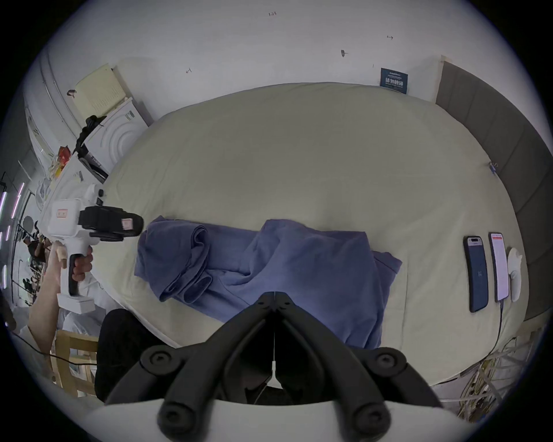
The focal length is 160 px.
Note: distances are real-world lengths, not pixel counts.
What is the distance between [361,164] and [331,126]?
168 millimetres

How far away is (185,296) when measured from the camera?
20.9 cm

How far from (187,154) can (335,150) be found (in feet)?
1.498

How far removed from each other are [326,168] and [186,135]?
598 millimetres

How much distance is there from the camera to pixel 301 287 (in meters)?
0.174

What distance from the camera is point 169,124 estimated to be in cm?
76.0

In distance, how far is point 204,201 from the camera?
332mm

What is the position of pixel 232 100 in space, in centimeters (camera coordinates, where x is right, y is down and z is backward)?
(-23.5, -64.8, -69.9)

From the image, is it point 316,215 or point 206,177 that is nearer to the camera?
point 316,215

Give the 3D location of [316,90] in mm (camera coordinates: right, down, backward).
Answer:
(184, -600, -579)

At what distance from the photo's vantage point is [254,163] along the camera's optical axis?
1.183 feet

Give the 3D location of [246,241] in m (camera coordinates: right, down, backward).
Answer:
(-0.047, 0.031, -0.255)

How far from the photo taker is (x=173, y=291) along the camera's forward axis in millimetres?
204

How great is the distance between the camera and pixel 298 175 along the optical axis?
12.41 inches

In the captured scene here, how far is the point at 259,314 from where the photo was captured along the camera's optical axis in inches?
2.92

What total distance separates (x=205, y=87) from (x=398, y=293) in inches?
54.33

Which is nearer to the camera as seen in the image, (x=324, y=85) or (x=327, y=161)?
(x=327, y=161)

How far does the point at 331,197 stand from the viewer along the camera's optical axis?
0.275 metres

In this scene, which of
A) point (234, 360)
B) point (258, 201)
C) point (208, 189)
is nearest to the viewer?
point (234, 360)

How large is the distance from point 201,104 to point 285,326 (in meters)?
1.252

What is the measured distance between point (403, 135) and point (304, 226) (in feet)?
1.329

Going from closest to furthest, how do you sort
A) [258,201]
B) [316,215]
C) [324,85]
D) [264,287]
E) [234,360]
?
[234,360]
[264,287]
[316,215]
[258,201]
[324,85]

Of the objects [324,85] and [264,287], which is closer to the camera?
[264,287]
